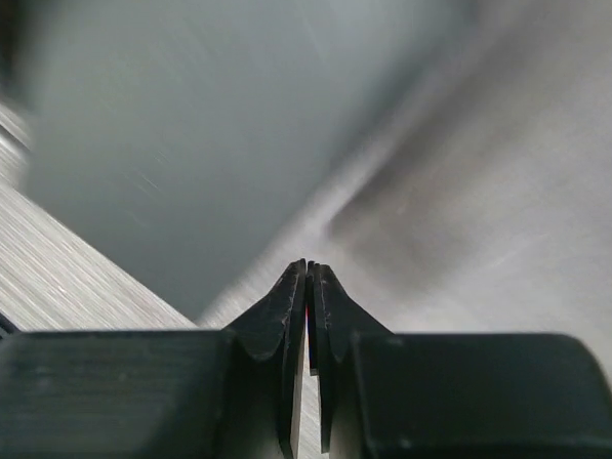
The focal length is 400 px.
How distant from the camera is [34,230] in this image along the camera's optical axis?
0.748 feet

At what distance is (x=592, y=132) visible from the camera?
0.13 meters

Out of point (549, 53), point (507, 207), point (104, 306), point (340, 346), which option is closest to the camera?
point (340, 346)

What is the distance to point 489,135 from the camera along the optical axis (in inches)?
5.54

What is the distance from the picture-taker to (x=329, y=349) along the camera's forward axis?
76 mm

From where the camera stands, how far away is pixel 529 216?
14.7 centimetres

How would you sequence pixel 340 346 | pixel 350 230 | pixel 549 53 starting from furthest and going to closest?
pixel 350 230, pixel 549 53, pixel 340 346

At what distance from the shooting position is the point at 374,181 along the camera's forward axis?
15.9 centimetres

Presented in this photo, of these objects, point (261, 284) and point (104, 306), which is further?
point (104, 306)

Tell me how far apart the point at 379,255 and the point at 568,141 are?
0.08 meters

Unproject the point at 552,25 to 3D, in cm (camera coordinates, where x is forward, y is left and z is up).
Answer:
(12.3, -7.8, 6.5)

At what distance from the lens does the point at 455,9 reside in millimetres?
130

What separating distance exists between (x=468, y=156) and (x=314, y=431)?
0.17 m

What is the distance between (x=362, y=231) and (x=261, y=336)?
9.6cm

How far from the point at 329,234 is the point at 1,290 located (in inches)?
8.77

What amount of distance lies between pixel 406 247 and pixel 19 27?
0.521 feet

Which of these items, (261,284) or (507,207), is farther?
(261,284)

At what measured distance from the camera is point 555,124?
0.13m

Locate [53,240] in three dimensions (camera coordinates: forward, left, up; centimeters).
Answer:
(22.6, 14.1, -0.6)

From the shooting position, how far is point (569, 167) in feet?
0.45

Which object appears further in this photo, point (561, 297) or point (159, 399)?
point (561, 297)

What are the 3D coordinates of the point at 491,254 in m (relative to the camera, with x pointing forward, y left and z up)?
(0.156, -0.073, -0.010)

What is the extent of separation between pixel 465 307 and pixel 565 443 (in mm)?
148
